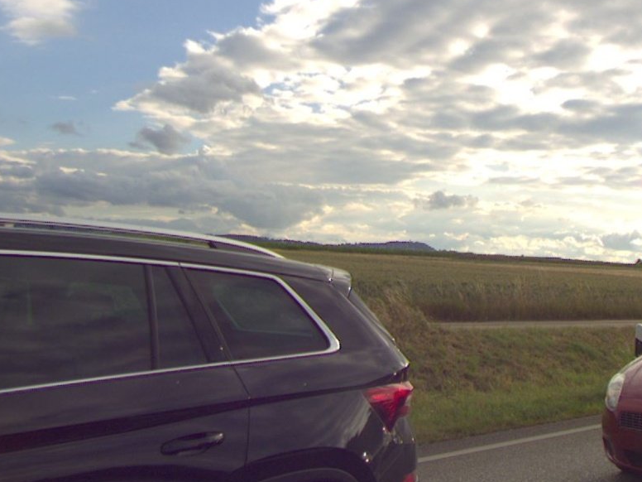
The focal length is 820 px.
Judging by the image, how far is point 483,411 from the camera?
363 inches

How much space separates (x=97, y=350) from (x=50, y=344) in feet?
0.66

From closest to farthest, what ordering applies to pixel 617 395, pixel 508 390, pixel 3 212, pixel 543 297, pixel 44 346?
1. pixel 44 346
2. pixel 3 212
3. pixel 617 395
4. pixel 508 390
5. pixel 543 297

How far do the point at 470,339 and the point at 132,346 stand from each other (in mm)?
12667

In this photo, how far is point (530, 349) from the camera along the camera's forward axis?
1500 centimetres

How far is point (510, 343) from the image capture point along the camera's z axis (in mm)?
14941

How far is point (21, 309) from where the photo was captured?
254 cm

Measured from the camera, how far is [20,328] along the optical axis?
2.35 m

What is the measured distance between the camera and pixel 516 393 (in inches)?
446

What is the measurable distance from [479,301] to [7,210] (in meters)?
19.2

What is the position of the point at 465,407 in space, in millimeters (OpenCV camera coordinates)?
(1603, 1785, 9050)

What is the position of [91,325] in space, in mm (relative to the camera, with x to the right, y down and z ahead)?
(-727, 259, 2612)

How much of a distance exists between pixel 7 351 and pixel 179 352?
0.54 m

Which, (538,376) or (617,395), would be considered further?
(538,376)

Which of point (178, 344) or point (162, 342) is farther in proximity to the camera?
point (178, 344)

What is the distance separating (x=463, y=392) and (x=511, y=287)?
13.7 meters

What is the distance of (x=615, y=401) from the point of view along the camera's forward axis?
6.22 meters

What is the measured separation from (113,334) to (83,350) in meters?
0.25

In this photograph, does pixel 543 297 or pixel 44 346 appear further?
pixel 543 297

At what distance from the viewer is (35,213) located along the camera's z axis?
2.71 meters

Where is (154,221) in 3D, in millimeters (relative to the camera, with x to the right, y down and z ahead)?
(-570, -60, 2822)

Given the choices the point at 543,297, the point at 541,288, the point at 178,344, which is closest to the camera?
the point at 178,344

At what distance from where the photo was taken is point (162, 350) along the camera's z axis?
2714 mm
